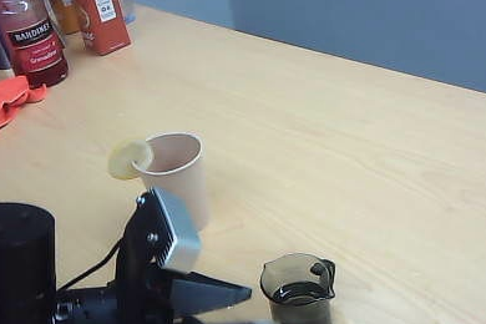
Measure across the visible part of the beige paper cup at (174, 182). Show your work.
True size ≈ 6.0 cm
Endpoints: (146, 185), (205, 179)
Size in pixels = √((205 - 146)² + (185 - 179)²) = 59 px
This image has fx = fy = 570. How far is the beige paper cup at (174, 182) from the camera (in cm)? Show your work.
Depth = focal length × true size / size in pixels = 570 × 6.0 / 59 = 58.0 cm
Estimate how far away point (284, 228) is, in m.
0.600
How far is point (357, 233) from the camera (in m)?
0.577
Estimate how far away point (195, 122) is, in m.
0.799
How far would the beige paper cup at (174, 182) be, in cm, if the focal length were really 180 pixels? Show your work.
Depth = focal length × true size / size in pixels = 180 × 6.0 / 59 = 18.3 cm
